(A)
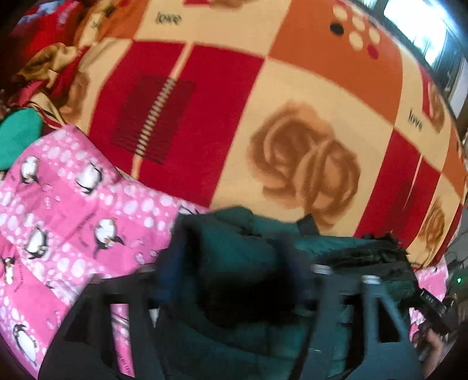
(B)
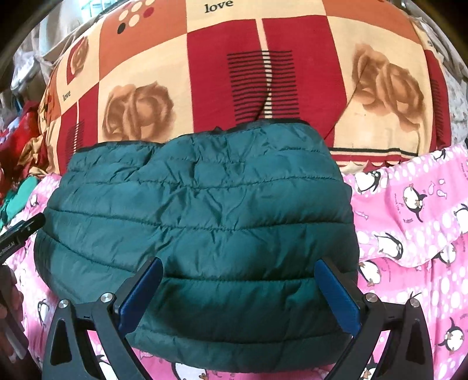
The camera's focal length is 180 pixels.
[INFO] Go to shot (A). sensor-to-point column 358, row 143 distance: 0.232 metres
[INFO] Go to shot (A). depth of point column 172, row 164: 0.256 metres
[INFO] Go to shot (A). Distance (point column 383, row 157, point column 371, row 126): 0.063 metres
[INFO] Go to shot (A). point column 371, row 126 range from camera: 0.220 metres
